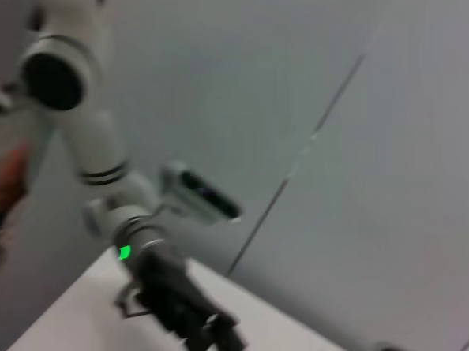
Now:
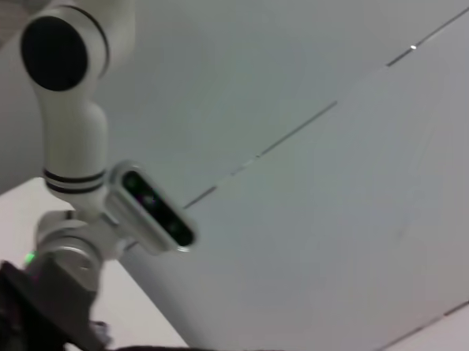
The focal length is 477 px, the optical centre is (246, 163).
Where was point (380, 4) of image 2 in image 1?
out of view
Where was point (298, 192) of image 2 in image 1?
[367, 152]
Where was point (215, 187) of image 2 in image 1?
[287, 180]
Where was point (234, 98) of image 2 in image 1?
[269, 90]
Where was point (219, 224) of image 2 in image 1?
[304, 214]
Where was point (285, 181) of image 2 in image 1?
[350, 147]
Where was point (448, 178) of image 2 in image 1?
out of view
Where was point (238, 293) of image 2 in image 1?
[350, 274]
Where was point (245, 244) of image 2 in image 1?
[338, 224]
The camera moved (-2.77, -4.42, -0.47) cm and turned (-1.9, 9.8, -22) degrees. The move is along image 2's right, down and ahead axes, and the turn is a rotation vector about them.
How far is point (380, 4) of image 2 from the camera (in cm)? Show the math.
Same point in image 1: out of view, so can't triangulate
Estimated depth ~ 74.7 cm
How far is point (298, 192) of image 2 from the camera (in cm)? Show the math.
Same point in image 1: (367, 152)
Lens distortion: small
Without the rotation = (367, 152) rotated by (1.9, -9.8, 22) degrees = (283, 167)
Parallax in y = 167 - 192 = -25 px
Pixels from centre = 167 - 163 = 4 px
Depth = (focal length * move down - pixels from centre * move ahead) / parallax = (477 * (-4.42) - 4 * (-0.47)) / (-25) = (-2108.34 - (-1.88)) / (-25) = -2106.46 / (-25) = 84.3 cm
